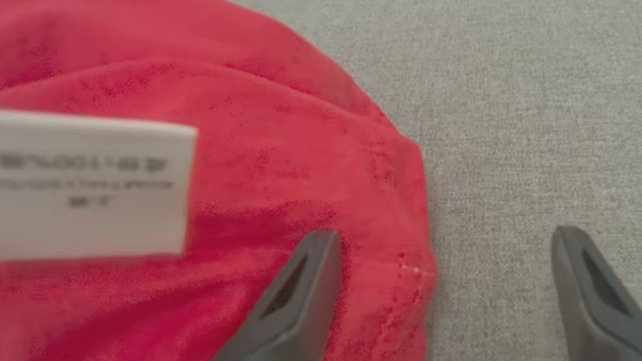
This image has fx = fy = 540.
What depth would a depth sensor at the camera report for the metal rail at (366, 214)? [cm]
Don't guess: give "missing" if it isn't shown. missing
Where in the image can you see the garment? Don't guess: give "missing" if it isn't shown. (257, 126)
